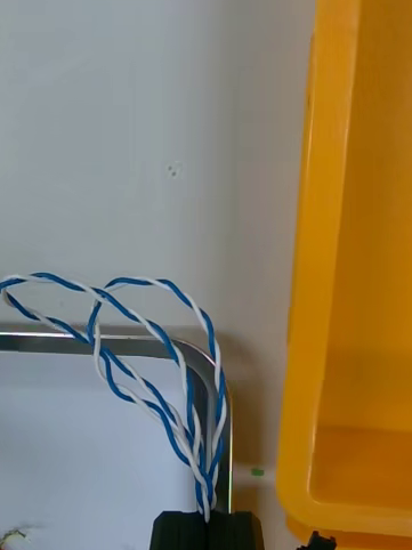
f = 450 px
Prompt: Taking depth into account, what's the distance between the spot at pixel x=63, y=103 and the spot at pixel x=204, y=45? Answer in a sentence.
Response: The direct distance between the spot at pixel x=63, y=103 and the spot at pixel x=204, y=45 works out to 8.1 centimetres.

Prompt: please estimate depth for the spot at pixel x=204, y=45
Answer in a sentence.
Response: In this image, the depth of the spot at pixel x=204, y=45 is roughly 23.6 centimetres.

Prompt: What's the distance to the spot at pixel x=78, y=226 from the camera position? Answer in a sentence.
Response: The z-distance from the camera to the spot at pixel x=78, y=226 is 26.2 centimetres.

